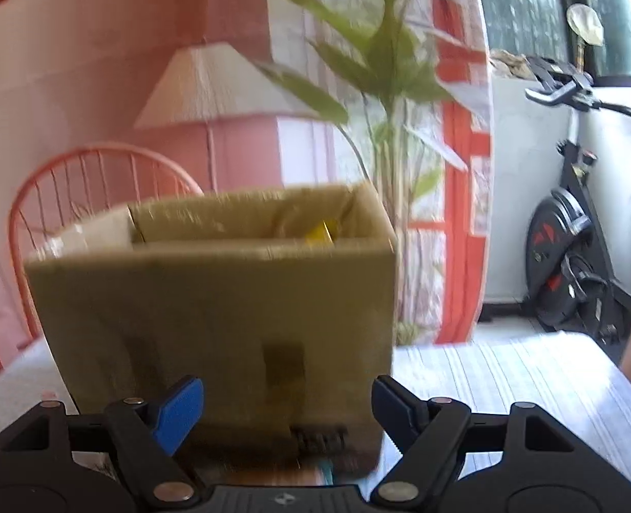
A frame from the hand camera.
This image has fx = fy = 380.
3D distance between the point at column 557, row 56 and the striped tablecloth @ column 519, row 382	186.8 centimetres
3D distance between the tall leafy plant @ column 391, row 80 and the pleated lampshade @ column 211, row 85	28.7 centimetres
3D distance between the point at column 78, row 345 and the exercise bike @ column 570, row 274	100.2 centimetres
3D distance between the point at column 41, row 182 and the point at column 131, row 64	25.2 centimetres
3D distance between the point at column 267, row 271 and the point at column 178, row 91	43.2 centimetres
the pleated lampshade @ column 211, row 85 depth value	53.6 centimetres
